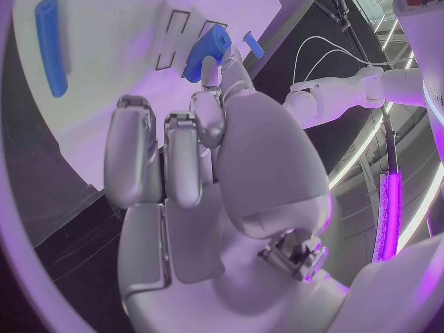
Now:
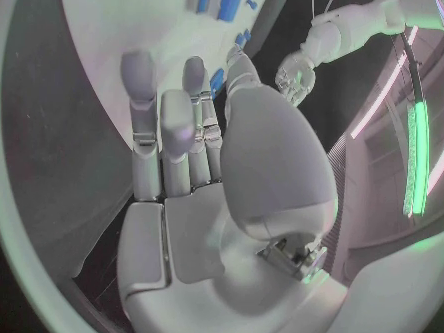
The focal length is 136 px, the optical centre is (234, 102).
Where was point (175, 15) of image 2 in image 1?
[134, 68]
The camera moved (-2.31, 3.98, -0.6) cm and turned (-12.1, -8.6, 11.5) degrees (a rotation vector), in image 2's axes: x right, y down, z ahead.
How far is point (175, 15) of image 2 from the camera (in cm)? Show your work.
Same point in image 1: (134, 68)
Lens distortion: too large to triangulate
Depth by eye ≈ 12.1 cm
